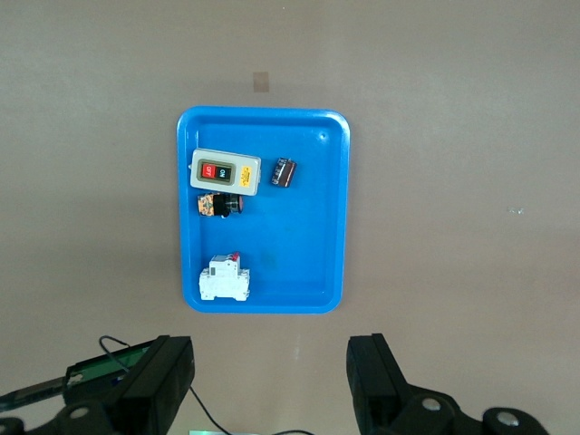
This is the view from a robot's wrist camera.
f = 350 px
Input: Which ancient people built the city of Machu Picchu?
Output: The Inca
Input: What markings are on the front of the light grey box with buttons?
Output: A red button, a black button and a yellow label
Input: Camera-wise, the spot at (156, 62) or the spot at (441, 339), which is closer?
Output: the spot at (156, 62)
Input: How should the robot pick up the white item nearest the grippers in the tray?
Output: Grip it gently by its opposite sides and lift it straight up.
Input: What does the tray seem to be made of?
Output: It seems to be made of smooth, shiny plastic.
